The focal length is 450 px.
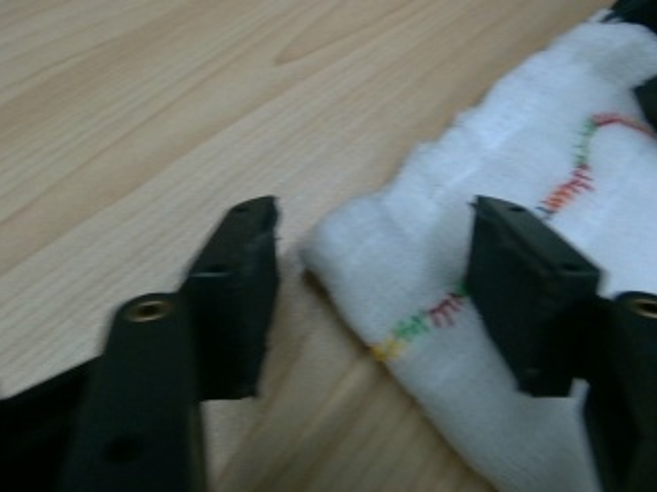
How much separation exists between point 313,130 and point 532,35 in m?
0.086

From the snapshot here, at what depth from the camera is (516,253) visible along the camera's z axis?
0.239 ft

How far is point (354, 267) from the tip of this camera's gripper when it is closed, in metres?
0.016

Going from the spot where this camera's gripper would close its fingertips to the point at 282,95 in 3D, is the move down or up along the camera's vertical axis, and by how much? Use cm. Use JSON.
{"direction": "up", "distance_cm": 4.1}

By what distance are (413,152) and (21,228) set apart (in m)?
0.103

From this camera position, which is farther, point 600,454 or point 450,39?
point 450,39

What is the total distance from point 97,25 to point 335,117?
3.25 inches

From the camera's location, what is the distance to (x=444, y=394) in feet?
0.297

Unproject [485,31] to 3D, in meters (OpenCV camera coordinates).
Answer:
(0.054, -0.073, 0.149)

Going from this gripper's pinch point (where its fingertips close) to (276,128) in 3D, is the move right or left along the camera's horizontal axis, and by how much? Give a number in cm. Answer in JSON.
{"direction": "left", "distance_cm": 2.4}

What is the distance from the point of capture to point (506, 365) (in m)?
0.082

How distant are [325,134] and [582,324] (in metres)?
0.085

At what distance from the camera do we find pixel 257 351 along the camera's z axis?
0.080m

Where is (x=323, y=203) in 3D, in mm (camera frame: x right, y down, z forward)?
(-1, -11, 118)

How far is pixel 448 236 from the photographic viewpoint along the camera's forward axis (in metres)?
0.096

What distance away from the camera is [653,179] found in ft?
0.374

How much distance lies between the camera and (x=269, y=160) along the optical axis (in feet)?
0.405

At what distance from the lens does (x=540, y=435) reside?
7.7 cm

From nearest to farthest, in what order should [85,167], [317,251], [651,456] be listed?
1. [651,456]
2. [317,251]
3. [85,167]

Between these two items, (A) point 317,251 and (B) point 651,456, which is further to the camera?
(A) point 317,251

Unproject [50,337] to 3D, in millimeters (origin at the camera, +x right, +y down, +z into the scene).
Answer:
(-62, 20, 101)

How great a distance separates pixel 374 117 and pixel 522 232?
0.069 m

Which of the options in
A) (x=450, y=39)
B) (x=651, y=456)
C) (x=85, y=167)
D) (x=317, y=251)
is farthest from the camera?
(x=450, y=39)

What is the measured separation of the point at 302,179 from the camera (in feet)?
0.398

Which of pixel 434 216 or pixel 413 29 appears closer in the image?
pixel 434 216

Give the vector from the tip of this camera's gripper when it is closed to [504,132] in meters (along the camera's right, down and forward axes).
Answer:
(0.035, -0.024, 0.003)
